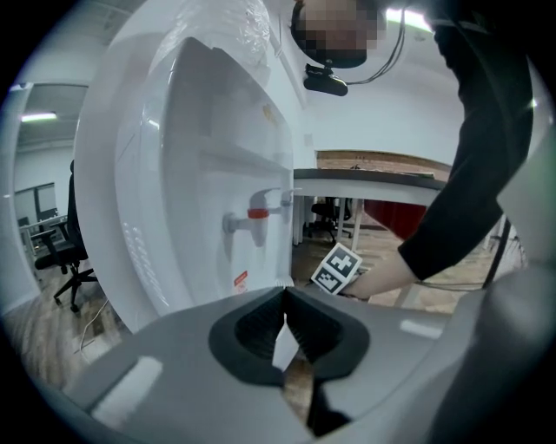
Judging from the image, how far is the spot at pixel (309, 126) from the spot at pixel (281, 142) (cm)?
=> 221.2cm
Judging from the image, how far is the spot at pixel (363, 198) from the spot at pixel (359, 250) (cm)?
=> 139.0cm
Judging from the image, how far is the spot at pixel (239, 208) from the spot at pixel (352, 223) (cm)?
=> 232.3cm
